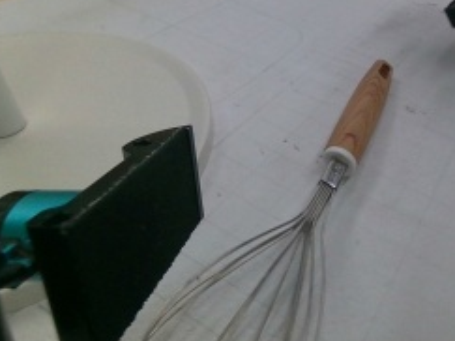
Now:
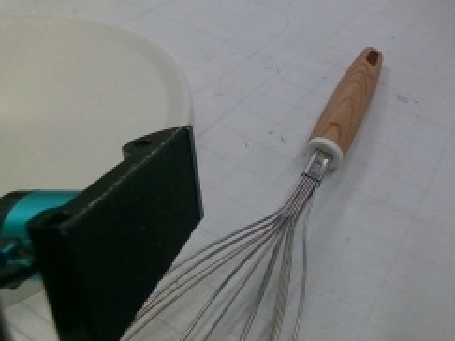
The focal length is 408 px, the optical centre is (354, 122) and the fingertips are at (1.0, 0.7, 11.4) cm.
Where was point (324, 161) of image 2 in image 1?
[340, 169]
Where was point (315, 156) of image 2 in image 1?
[331, 164]
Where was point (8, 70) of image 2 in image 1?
[44, 82]
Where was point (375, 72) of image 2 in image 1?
[386, 84]
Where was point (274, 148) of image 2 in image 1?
[288, 156]
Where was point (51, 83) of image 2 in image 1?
[83, 94]
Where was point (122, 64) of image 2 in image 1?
[147, 77]
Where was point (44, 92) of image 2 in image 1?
[76, 103]
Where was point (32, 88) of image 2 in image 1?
[66, 99]
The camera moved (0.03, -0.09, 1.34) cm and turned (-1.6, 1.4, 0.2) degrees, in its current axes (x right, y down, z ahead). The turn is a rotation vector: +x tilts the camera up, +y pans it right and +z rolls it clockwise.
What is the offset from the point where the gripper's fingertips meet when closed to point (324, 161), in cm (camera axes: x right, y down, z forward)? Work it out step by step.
Same point in image 1: (340, 169)
Lens distortion: small
Corrected for the turn = (340, 169) rotated by (1.6, -1.4, -0.2) degrees = (330, 158)
Shift in x = 330 - 324 = 6 px, too small to triangulate
Estimated depth ~ 20.8 cm
Right of the camera = (x - centre x) * depth / focal length = (324 - 354) * 20.8 / 408 = -1.5 cm
Down from the camera = (y - centre y) * depth / focal length = (161 - 122) * 20.8 / 408 = 2.0 cm
From the fingertips = (right, down, depth) - fingertips = (-1.5, 2.0, 20.8) - (1.0, 0.7, 11.4) = (-2.5, 1.3, 9.4) cm
Between the fingers? no
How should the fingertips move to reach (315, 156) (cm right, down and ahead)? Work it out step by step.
Same point in image 1: (331, 164)
Lens distortion: small
Corrected for the turn = (331, 164) rotated by (1.6, -1.4, -0.2) degrees = (321, 153)
Shift in x = 321 - 315 = 6 px, too small to triangulate
Estimated depth ~ 20.7 cm
Right of the camera = (x - centre x) * depth / focal length = (315 - 354) * 20.7 / 408 = -2.0 cm
Down from the camera = (y - centre y) * depth / focal length = (156 - 122) * 20.7 / 408 = 1.7 cm
From the fingertips = (right, down, depth) - fingertips = (-2.0, 1.7, 20.7) - (1.0, 0.7, 11.4) = (-3.0, 1.0, 9.3) cm
Between the fingers? no
